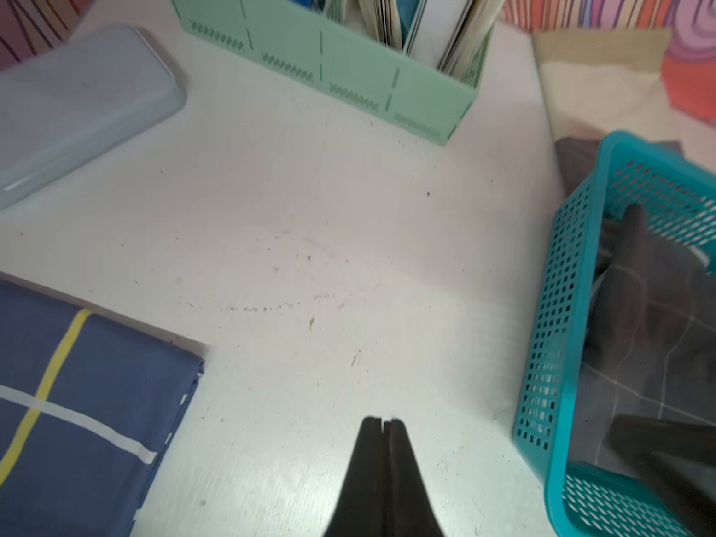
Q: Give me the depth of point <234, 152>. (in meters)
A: 0.342 meters.
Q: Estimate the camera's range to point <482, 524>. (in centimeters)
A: 30.1 centimeters.
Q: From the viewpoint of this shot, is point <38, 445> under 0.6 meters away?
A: Yes.
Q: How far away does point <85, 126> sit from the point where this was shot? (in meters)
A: 0.299 meters.
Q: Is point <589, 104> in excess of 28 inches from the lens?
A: No.
